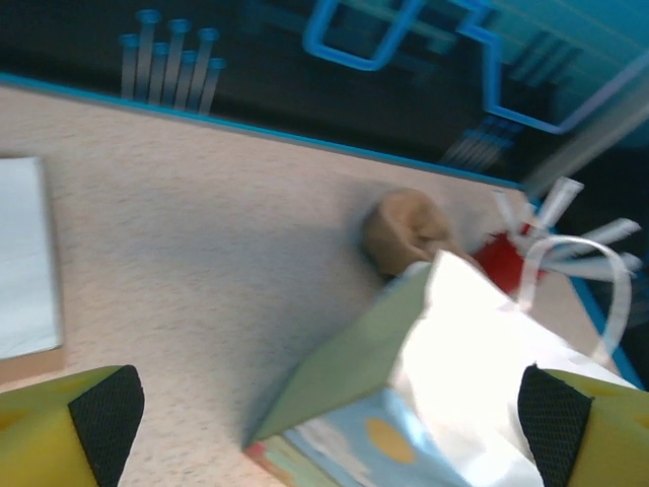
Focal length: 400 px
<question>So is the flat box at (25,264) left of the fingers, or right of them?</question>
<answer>Left, no doubt.</answer>
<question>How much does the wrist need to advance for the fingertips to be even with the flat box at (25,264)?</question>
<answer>Around 226 millimetres to go.</answer>
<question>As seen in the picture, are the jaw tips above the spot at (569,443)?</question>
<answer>Yes.</answer>
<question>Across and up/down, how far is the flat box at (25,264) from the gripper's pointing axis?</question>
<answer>Shift 269 millimetres left and 100 millimetres down.</answer>
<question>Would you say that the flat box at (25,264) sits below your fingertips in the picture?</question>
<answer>No.</answer>
